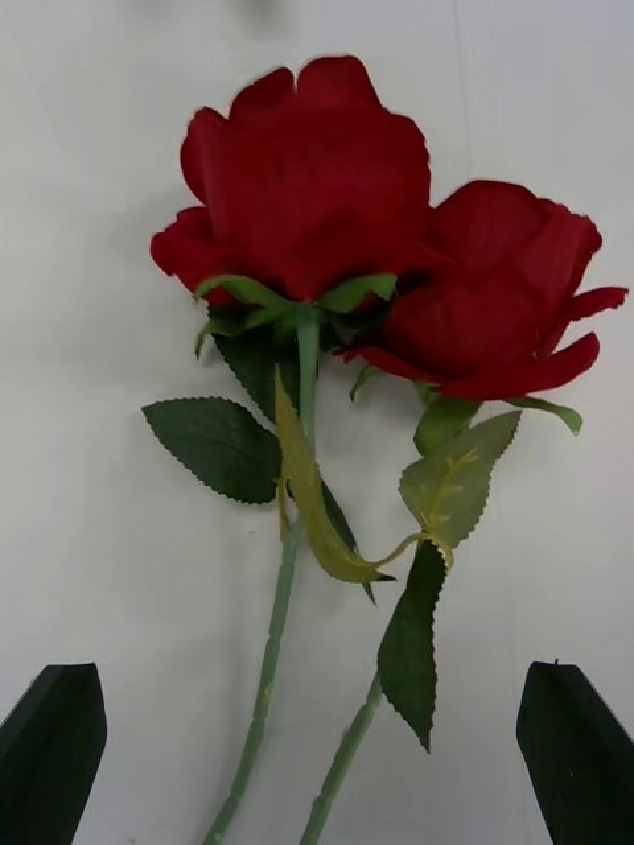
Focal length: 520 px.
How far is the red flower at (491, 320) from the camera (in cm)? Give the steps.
Actual size ~ 6.7 cm
Endpoints: (455, 395), (550, 201)
Size in the image = sqrt((550 - 455)**2 + (395 - 201)**2) = 216 px
Distance from the camera = focal length * actual size / size in the image = 520 * 6.7 / 216 = 16.1 cm
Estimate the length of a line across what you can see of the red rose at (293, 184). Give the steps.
Actual size ~ 7.7 cm
Endpoints: (179, 214), (425, 150)
Size in the image = sqrt((425 - 179)**2 + (214 - 150)**2) = 254 px
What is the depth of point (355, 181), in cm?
13.7
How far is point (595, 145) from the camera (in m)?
0.240
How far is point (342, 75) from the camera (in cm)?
14.0
